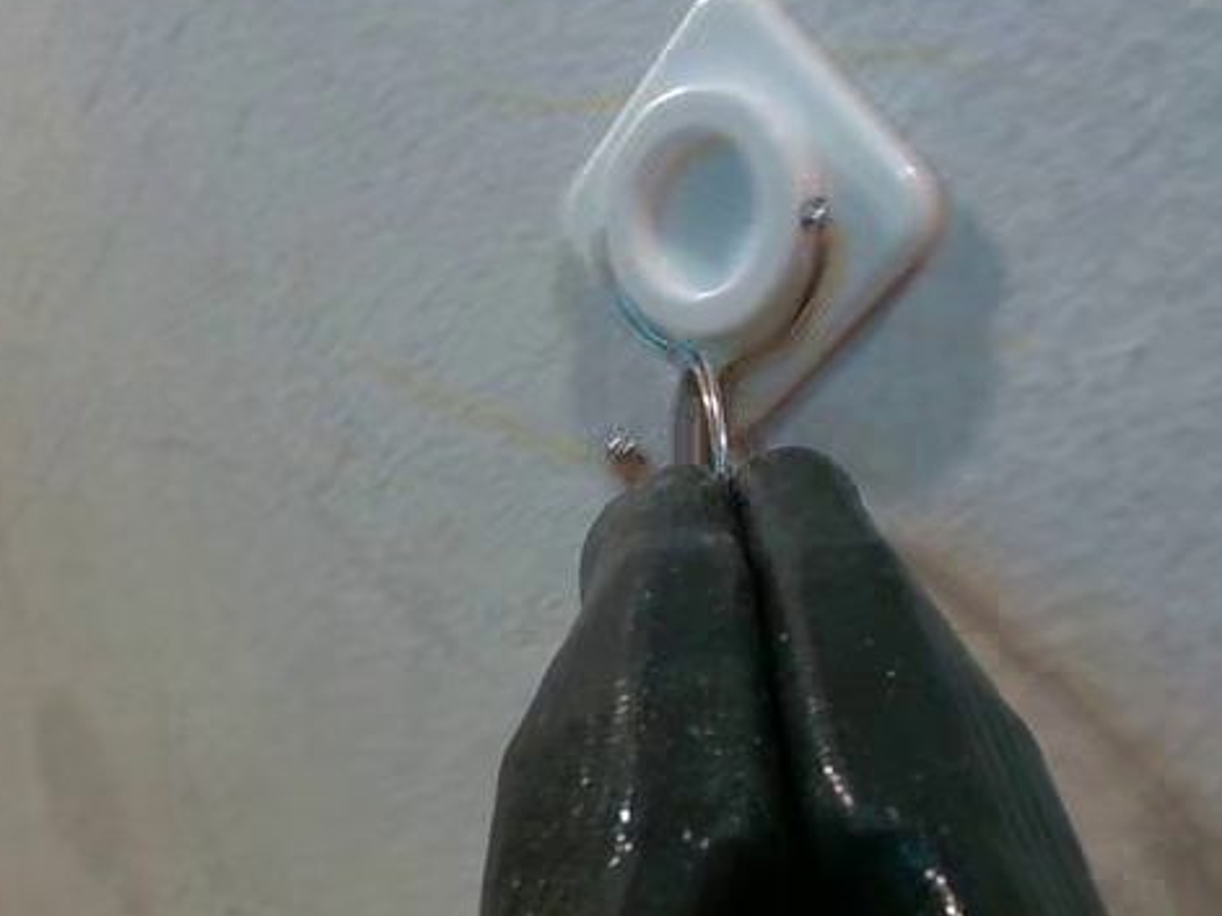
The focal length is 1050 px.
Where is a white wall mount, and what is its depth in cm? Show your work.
Location: (745, 128)
Endpoints: (628, 312), (855, 92)
Size in the image = sqrt((855 - 628)^2 + (312 - 92)^2) = 316 px
Actual size ≈ 4.0 cm
Distance from the camera = focal length * actual size / size in the image = 1050 * 4.0 / 316 = 13.3 cm
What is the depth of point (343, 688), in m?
0.219
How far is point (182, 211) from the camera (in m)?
0.235
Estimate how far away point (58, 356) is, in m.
0.292
